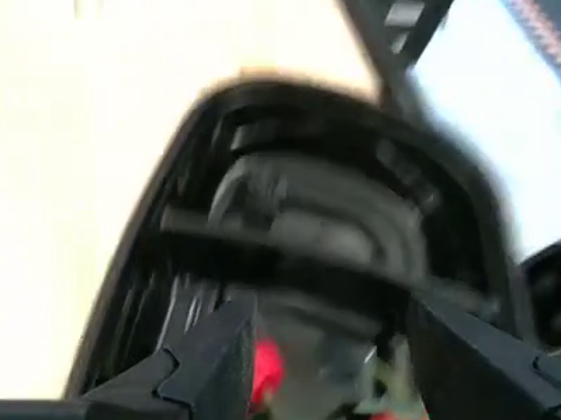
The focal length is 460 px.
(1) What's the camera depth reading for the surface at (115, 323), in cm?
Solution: 15.3
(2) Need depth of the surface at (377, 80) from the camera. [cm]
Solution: 30.2
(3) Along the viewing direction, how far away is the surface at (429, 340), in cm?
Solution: 8.2
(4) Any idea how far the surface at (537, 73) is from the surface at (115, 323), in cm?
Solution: 186.2
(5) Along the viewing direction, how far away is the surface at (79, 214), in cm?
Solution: 20.5
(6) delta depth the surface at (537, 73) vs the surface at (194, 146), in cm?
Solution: 145.5
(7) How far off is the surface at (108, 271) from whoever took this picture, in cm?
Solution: 15.6
